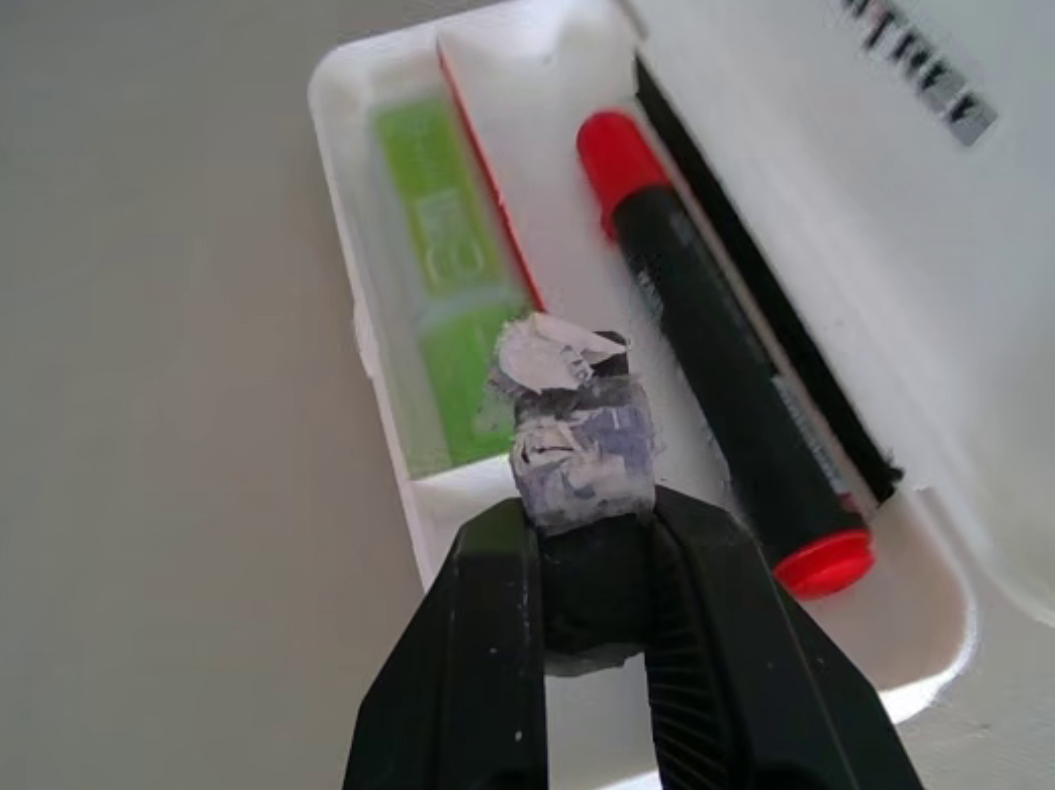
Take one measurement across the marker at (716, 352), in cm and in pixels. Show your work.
Real size: about 1.5 cm
Opposite edges: (683, 369), (756, 333)
Size in the image = sqrt((756 - 683)^2 + (369 - 333)^2) = 81 px
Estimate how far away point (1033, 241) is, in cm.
10.8
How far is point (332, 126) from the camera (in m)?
0.209
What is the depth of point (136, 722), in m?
0.151
